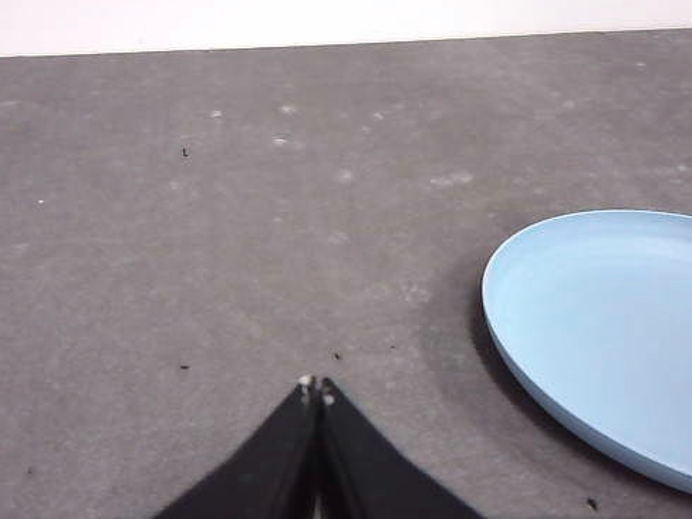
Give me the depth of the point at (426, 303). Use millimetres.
Roughly 353 mm.

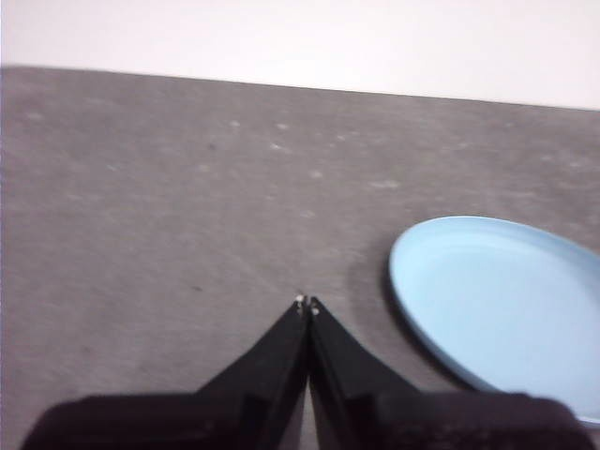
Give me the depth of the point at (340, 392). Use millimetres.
Roughly 79 mm.

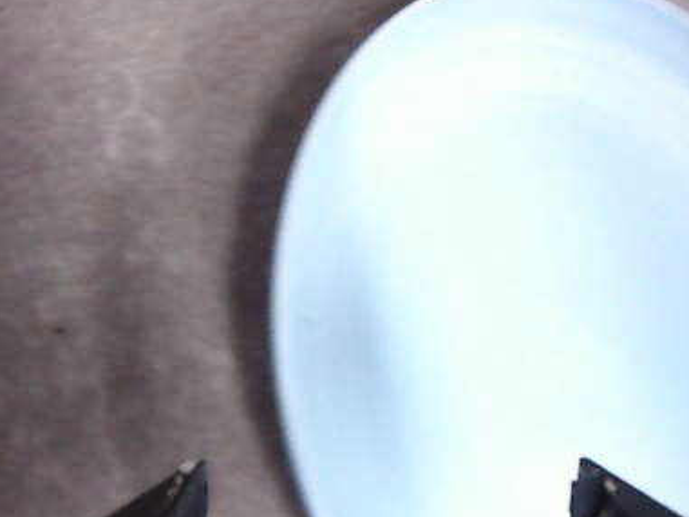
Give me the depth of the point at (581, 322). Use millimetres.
Roughly 224 mm.

